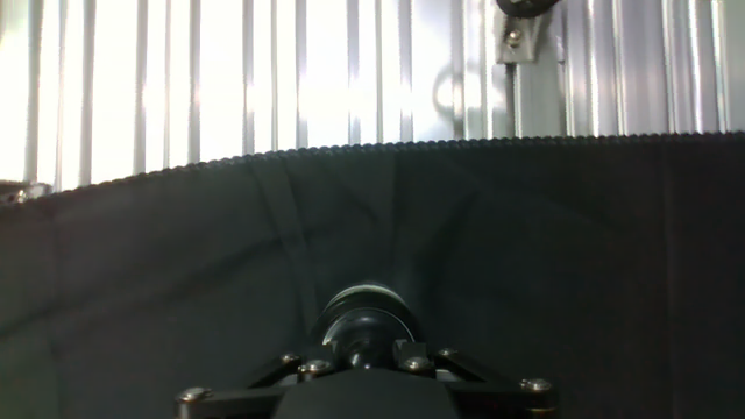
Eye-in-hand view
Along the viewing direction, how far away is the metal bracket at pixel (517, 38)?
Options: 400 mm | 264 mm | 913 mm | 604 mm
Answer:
400 mm
